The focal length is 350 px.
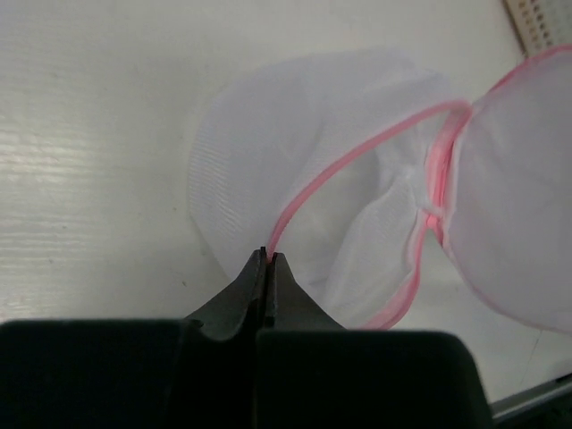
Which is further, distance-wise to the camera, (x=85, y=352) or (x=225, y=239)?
(x=225, y=239)

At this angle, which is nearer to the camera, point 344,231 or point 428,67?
point 344,231

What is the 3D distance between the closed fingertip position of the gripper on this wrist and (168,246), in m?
0.11

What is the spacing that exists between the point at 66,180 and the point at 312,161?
0.552ft

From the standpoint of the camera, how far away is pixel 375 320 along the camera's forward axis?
1.035ft

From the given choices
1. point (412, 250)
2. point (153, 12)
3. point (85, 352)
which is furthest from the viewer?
point (412, 250)

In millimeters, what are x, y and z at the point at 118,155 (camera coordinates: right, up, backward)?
(-104, 38, -217)

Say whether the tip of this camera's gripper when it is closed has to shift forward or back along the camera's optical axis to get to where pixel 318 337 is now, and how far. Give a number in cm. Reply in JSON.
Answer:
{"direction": "back", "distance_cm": 11.6}

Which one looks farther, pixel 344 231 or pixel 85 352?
pixel 344 231

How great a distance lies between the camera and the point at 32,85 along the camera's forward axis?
0.20m

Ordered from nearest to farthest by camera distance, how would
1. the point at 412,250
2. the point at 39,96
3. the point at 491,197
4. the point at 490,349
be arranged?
the point at 39,96, the point at 491,197, the point at 412,250, the point at 490,349

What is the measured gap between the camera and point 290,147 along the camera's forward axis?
0.27 m

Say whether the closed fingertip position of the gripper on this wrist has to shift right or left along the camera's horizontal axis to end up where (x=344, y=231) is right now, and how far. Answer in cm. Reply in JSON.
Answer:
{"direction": "right", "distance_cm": 5.6}

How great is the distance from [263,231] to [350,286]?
94 millimetres

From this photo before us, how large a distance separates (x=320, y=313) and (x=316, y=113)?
0.23 m

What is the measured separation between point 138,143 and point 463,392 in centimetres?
22.9

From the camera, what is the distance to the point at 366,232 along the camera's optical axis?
304 mm

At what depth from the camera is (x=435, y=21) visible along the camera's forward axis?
35.2 cm

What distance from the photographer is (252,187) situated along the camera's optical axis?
0.26 m

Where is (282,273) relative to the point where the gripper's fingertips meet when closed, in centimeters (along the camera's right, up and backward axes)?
(0.5, -0.1, 3.4)

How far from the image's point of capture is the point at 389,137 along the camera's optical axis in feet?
1.02

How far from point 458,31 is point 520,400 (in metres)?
0.43

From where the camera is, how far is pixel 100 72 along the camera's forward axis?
212 mm

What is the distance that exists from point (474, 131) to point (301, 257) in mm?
175

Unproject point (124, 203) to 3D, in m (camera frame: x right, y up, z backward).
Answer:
(-0.100, 0.009, -0.218)

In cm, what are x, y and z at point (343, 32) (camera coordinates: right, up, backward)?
(5.1, 15.8, -29.8)

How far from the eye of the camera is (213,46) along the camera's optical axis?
0.802 feet
